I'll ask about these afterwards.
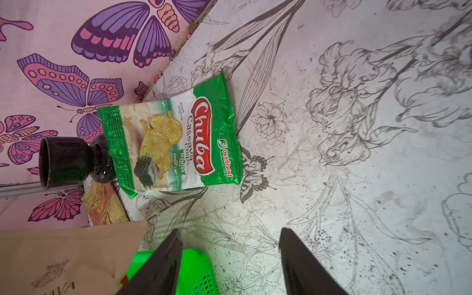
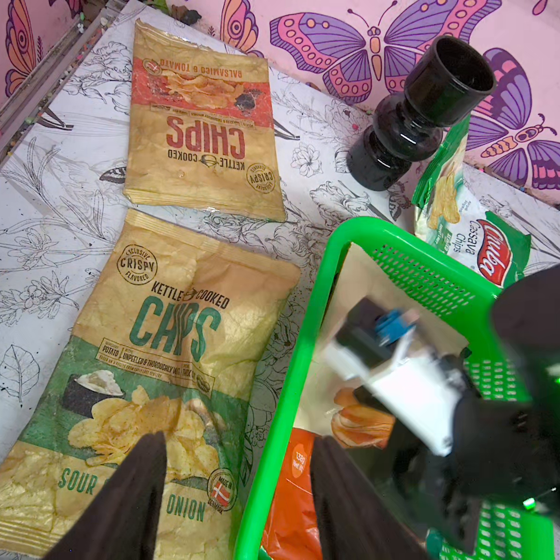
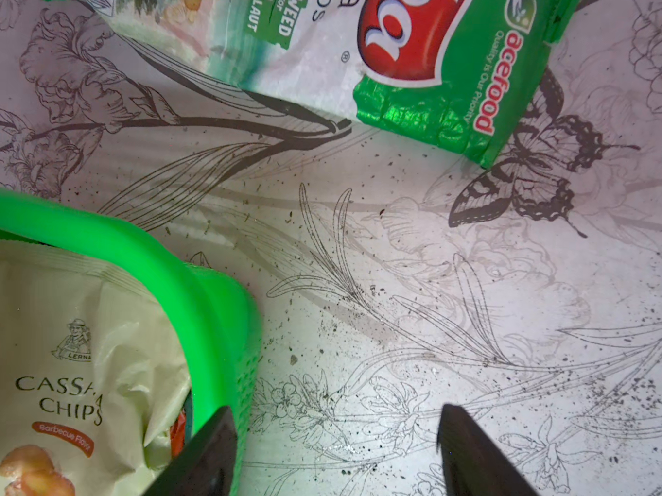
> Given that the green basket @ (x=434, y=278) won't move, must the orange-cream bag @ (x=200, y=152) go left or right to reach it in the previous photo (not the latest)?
right
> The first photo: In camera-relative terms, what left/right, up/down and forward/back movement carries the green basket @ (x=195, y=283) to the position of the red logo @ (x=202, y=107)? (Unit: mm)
right by 1 mm; up by 272 mm; forward by 56 mm
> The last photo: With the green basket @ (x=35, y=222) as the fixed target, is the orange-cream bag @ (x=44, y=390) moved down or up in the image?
up
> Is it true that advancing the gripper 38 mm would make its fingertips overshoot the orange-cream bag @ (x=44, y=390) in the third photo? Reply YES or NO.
NO
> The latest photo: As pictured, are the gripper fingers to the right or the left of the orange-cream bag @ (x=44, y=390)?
right
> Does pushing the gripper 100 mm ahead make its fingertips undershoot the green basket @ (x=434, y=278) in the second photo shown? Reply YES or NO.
YES
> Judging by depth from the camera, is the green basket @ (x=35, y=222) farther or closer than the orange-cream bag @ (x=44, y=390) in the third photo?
closer
